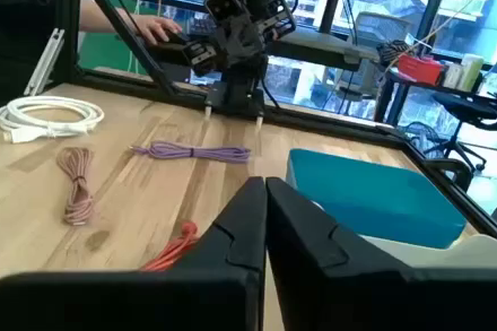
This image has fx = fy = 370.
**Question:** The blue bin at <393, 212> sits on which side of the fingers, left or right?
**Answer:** right

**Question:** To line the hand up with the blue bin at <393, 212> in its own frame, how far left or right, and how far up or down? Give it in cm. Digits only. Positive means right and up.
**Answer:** [15.2, -15.7]

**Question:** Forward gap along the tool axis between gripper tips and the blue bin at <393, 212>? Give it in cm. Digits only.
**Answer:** 22.4

